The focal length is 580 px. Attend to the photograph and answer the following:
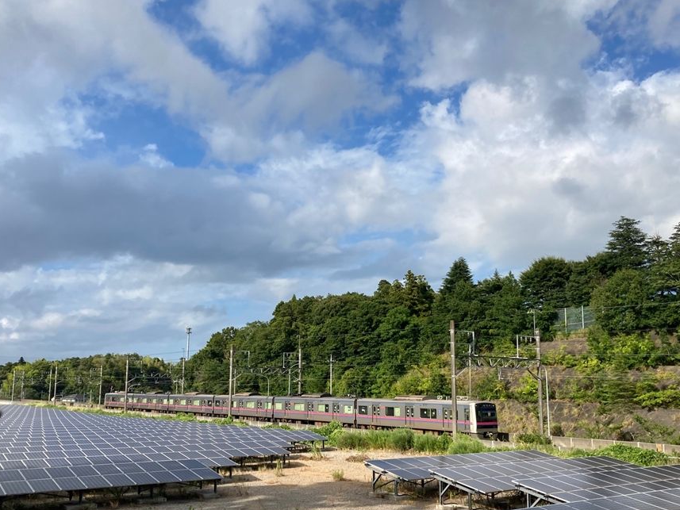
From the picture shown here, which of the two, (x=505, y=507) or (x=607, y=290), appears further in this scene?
(x=607, y=290)

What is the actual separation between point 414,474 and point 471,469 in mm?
1842

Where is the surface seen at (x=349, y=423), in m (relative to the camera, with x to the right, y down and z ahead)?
(0.75, 13.22, 44.92)

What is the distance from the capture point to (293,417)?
1966 inches

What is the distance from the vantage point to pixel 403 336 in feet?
238

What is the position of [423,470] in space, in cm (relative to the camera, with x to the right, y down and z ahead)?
(278, 720, 1910)

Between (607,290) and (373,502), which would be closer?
(373,502)

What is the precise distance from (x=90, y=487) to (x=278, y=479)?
328 inches

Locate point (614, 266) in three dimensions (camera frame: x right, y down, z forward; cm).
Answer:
(3130, 142, 6613)

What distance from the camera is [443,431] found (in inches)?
1469

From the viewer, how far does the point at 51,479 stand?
17157 mm

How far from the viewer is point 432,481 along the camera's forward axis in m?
22.5

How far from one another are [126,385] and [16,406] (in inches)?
729

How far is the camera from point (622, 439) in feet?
132

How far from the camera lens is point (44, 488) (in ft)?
53.4

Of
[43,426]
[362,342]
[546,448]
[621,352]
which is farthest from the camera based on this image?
[362,342]

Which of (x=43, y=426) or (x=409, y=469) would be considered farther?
(x=43, y=426)

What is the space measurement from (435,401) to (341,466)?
13.3m

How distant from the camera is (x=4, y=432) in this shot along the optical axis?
29.1m

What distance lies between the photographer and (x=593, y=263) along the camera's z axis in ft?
221

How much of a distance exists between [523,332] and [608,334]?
10.2 m

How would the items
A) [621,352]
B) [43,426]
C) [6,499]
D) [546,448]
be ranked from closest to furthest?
[6,499] → [546,448] → [43,426] → [621,352]

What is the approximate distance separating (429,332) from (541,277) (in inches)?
579
